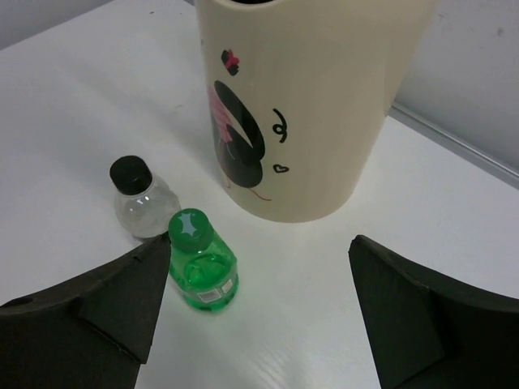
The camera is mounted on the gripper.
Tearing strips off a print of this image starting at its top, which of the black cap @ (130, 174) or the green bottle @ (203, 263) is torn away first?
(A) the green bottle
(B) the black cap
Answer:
B
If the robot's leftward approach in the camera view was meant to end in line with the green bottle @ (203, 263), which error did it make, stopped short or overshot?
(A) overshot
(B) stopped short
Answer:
B
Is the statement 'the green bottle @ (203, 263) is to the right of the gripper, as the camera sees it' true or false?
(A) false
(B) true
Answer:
A
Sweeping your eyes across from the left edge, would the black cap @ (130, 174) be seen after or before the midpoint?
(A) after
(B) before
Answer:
B
